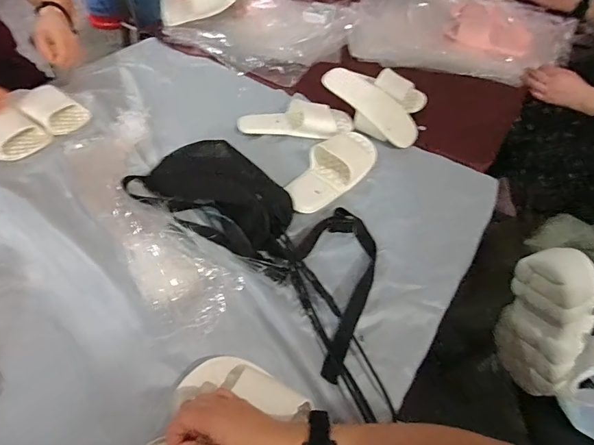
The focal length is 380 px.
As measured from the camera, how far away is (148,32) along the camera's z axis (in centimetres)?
106.1

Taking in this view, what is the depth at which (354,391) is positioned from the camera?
475 mm

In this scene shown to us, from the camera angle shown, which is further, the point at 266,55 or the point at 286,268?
the point at 266,55

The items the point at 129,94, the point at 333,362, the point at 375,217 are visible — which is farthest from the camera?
the point at 129,94

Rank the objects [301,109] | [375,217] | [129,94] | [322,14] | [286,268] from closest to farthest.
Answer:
[286,268]
[375,217]
[301,109]
[129,94]
[322,14]

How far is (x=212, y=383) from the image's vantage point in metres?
0.468

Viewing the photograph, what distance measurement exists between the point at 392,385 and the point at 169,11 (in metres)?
1.037

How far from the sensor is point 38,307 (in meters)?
0.534

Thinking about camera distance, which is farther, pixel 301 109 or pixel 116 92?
pixel 116 92

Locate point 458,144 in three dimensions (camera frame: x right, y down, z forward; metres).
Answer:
(0.419, -0.203, 0.993)

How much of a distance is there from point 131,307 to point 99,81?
0.617 m

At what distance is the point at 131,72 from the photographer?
0.932 m

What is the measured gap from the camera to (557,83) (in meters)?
0.899

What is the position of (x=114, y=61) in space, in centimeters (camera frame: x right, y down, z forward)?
(-45.9, -40.5, 96.5)

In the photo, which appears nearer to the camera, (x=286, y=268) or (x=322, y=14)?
(x=286, y=268)

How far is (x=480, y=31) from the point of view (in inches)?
40.27

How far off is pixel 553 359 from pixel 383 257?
325mm

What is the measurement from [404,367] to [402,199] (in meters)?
0.308

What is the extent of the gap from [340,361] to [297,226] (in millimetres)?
233

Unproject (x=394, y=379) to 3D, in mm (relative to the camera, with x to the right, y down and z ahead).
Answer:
(125, 202, 491)

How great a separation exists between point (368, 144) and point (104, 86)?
62.1cm

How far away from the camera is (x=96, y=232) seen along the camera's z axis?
1.989 feet

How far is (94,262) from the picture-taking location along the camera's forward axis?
57.6 cm
